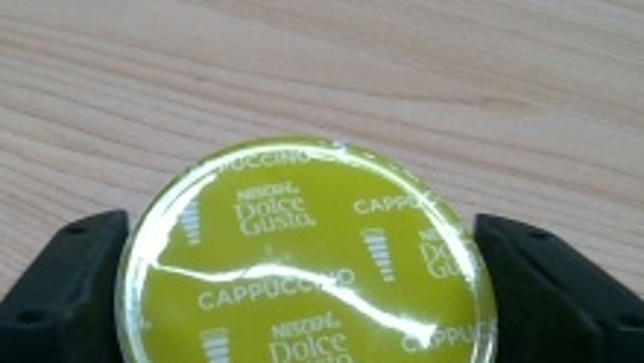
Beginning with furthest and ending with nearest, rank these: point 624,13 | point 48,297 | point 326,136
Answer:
point 624,13 → point 326,136 → point 48,297

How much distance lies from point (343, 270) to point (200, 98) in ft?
0.287

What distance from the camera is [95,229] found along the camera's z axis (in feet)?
0.289

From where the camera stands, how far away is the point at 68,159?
0.139 meters

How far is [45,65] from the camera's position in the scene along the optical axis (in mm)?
155

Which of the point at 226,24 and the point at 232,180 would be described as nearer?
the point at 232,180

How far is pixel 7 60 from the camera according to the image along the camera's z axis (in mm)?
154

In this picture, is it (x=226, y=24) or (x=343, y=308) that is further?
(x=226, y=24)

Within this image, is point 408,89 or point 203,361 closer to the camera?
point 203,361

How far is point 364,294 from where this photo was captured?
0.267 ft

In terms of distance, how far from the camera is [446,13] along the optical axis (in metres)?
0.190

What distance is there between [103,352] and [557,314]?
5.6cm

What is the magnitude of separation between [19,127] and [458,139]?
105 millimetres

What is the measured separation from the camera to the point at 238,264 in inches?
3.16

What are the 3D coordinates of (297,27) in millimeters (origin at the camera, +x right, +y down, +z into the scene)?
(-7, -41, 178)

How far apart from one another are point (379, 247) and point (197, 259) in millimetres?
24

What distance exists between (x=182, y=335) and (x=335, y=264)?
0.021m

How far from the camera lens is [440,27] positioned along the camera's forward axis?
18.6cm

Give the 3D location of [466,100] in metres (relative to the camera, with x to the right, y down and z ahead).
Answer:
(0.036, -0.020, 0.171)

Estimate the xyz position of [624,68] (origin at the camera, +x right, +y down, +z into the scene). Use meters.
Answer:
(0.082, -0.030, 0.188)

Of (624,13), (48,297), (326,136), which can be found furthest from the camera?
(624,13)

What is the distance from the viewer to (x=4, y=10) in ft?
0.540

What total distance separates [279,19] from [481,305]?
0.116 meters
